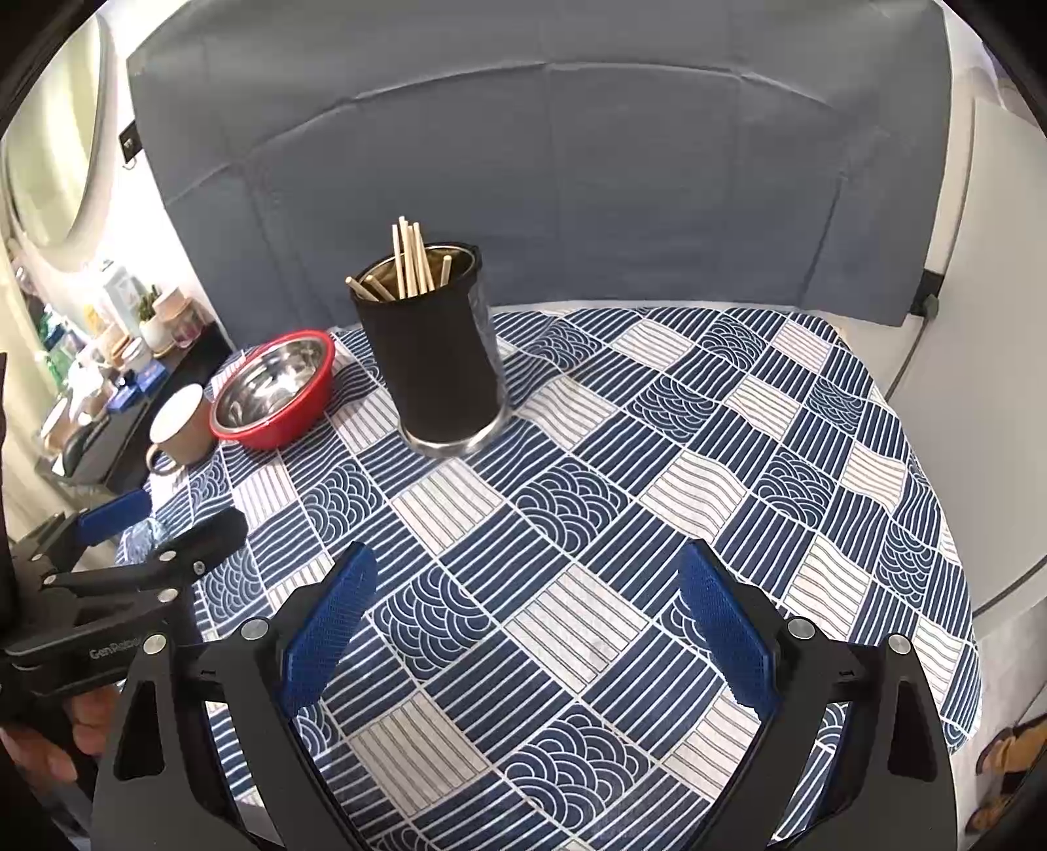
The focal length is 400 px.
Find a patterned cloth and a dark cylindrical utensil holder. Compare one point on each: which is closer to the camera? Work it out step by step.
Patterned cloth: pixel (525, 687), depth ≈ 23.0 cm
Dark cylindrical utensil holder: pixel (434, 347), depth ≈ 28.6 cm
Comparison: 23.0 < 28.6
Closer: patterned cloth
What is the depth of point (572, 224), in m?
0.417
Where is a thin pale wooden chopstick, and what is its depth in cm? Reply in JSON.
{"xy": [401, 288], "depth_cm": 32.1}
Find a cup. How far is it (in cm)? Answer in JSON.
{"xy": [180, 433], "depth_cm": 35.2}
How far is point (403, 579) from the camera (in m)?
0.290
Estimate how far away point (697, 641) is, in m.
0.233
